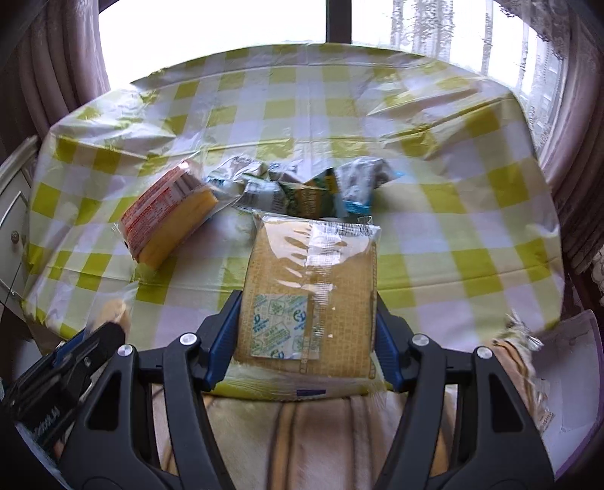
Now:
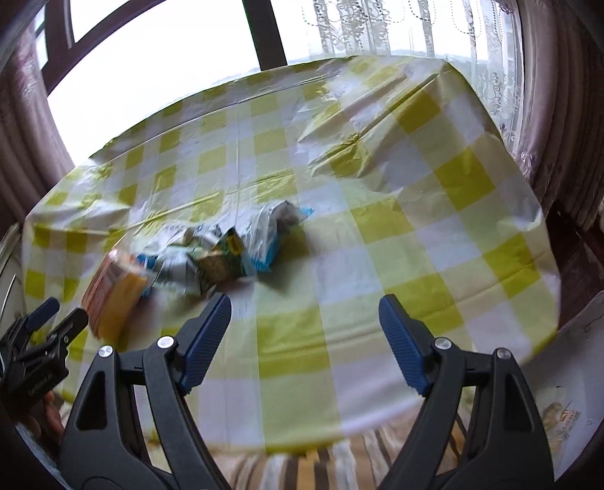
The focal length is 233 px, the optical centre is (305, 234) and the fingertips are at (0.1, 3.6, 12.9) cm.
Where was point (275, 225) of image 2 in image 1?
[373, 177]
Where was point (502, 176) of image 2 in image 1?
[536, 192]
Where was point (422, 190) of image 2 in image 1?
[475, 184]
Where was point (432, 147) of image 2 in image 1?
[488, 154]
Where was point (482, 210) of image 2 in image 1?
[517, 213]
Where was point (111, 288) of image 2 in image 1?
[179, 202]
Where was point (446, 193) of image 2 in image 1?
[493, 192]
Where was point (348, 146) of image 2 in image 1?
[419, 132]
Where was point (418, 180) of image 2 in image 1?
[473, 176]
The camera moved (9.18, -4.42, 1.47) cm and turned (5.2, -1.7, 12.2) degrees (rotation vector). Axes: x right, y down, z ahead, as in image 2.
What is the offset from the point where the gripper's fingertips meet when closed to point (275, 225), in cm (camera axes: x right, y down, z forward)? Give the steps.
Match in image 1: (373, 177)
Lens distortion: small
Without the rotation = (373, 177) rotated by (-5.2, 1.7, -12.2) degrees = (368, 185)
Parallax in x = 368 - 275 = 93 px
Pixels from centre = 368 - 305 = 63 px
Depth = (focal length · move right - pixels from centre · move ahead) / parallax = (233 · 9.18 - 63 · 1.47) / 93 = (2138.94 - 92.61) / 93 = 2046.33 / 93 = 22.0 cm
Right of the camera = (x - centre x) · depth / focal length = (275 - 305) · 22.0 / 233 = -2.8 cm
Down from the camera = (y - centre y) · depth / focal length = (225 - 234) · 22.0 / 233 = -0.8 cm
From the fingertips = (right, down, depth) - fingertips = (-2.8, -0.8, 22.0) - (0.1, 3.6, 12.9) = (-2.9, -4.4, 9.1) cm
Between the fingers? no
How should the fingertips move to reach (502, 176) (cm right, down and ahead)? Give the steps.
Match in image 1: (536, 192)
Lens distortion: too large to triangulate
Depth by eye ≈ 17.6 cm
Right of the camera ≈ 20.9 cm
Down from the camera ≈ -6.2 cm
From the fingertips = (right, down, depth) - fingertips = (20.9, -6.2, 17.6) - (0.1, 3.6, 12.9) = (20.8, -9.8, 4.7) cm
Between the fingers? no
